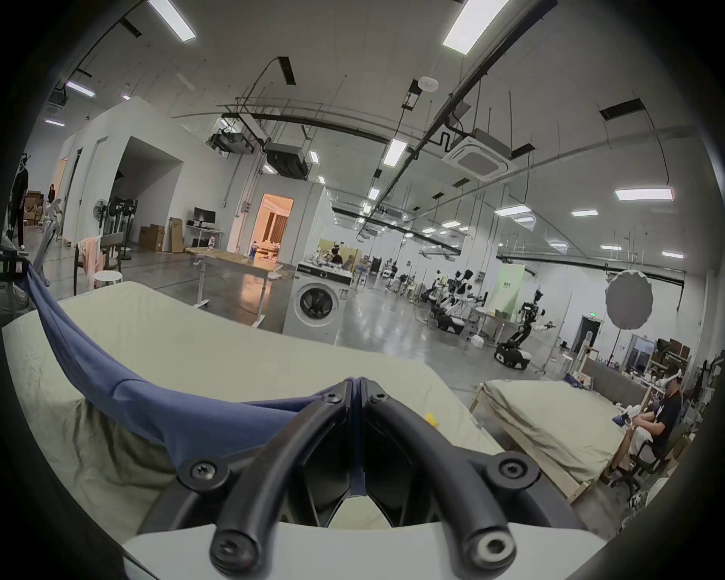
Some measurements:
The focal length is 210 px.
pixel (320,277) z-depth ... 217 centimeters.
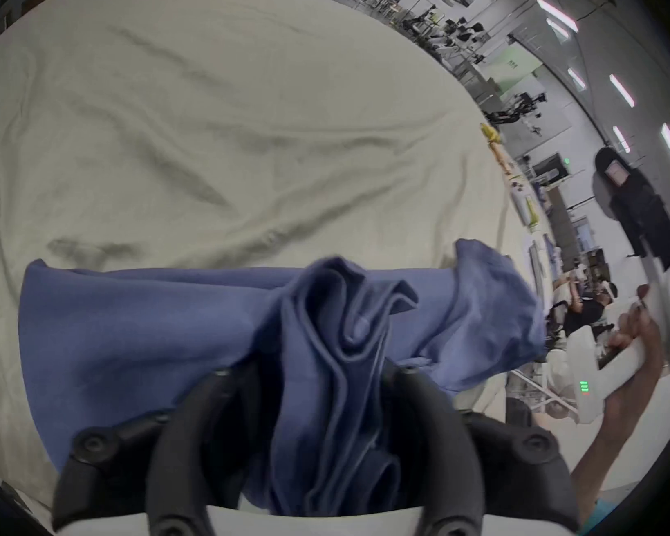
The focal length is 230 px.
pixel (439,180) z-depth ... 27 centimeters.
